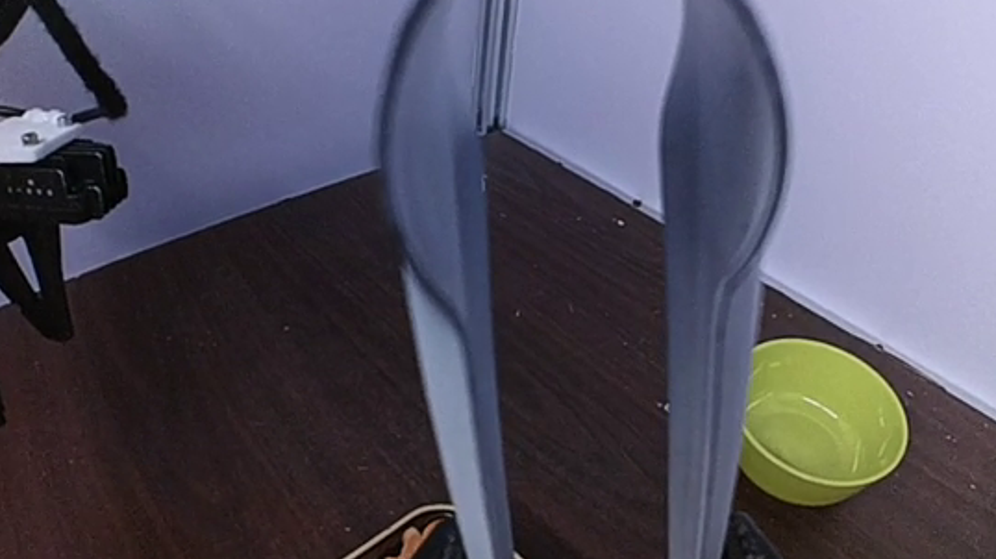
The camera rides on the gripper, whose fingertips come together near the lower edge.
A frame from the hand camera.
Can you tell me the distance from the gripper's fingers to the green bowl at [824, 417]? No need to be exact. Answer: Roughly 13 in
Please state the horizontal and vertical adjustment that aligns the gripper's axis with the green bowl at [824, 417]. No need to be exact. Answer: Right 6 in; down 7 in
